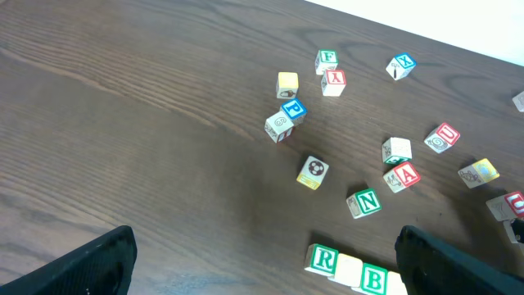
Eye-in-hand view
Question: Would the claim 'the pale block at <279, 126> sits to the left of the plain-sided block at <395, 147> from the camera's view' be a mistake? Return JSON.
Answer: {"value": "no"}

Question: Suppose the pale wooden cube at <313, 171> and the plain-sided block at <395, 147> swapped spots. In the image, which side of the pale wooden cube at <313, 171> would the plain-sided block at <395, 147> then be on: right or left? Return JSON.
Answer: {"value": "left"}

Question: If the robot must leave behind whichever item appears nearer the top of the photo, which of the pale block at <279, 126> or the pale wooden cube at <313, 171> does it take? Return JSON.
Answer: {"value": "the pale wooden cube"}

